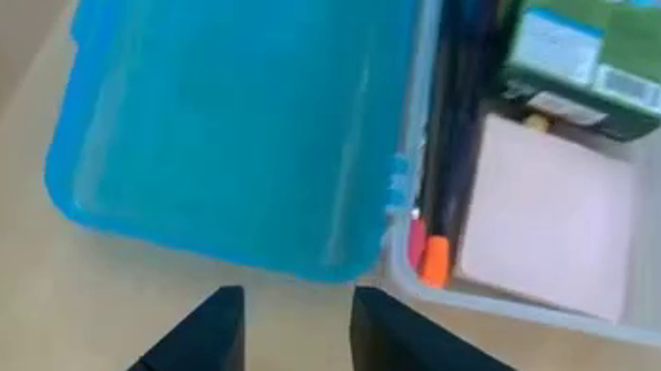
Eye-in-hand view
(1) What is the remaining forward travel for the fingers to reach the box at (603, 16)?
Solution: Estimated 0.184 m.
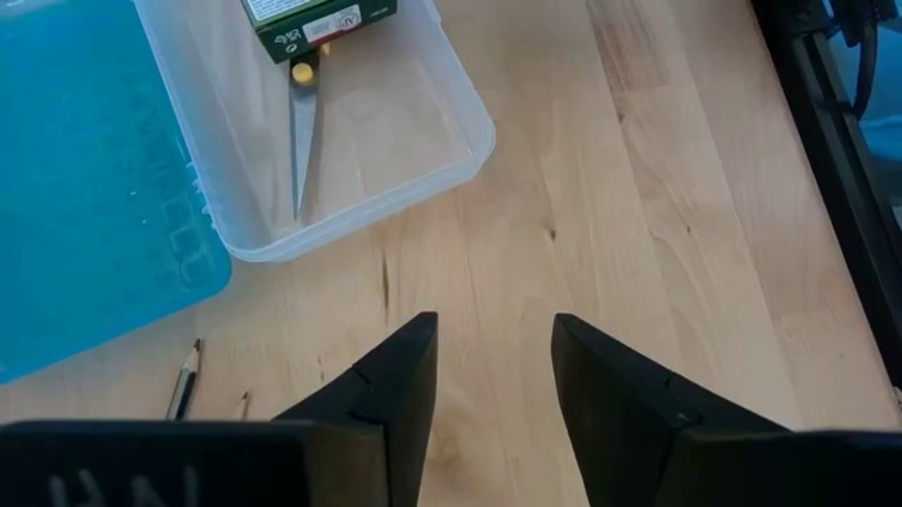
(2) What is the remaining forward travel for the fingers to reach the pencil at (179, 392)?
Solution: Estimated 0.085 m.
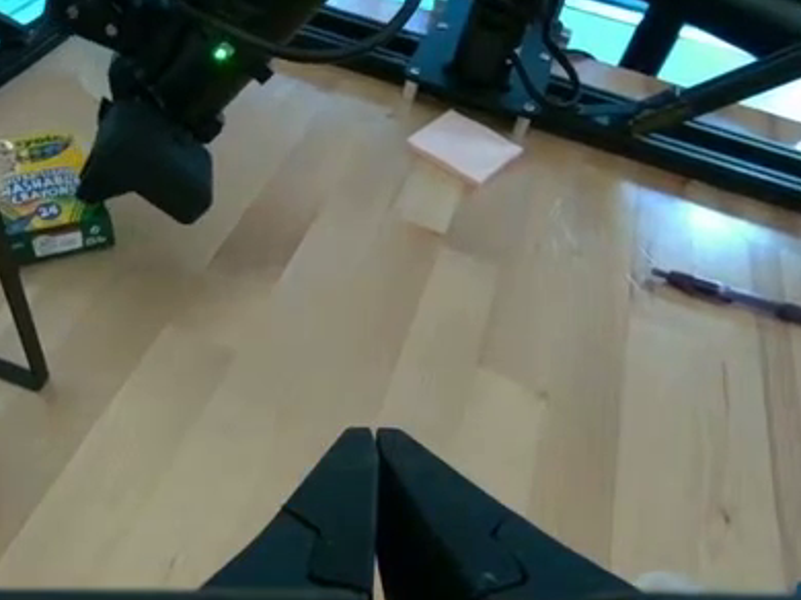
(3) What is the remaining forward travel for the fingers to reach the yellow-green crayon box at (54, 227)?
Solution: Estimated 0.322 m.
